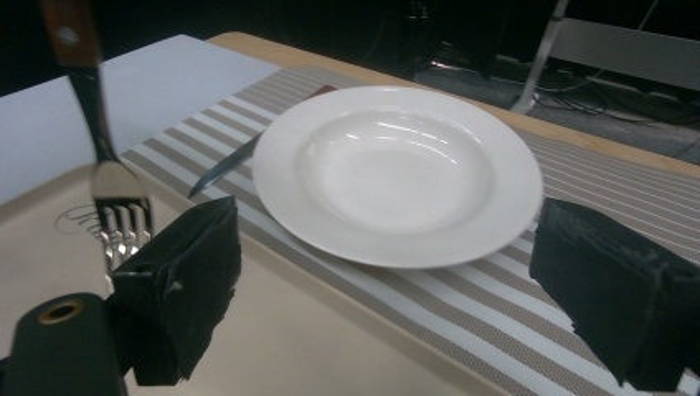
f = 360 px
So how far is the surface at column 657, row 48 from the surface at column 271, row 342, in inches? About 65 in apart.
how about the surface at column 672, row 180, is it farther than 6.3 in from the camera yes
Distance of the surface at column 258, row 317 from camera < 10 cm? no
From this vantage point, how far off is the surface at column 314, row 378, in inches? It's 7 in away.
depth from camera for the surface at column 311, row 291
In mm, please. Approximately 218 mm.
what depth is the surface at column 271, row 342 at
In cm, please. 20 cm or so.
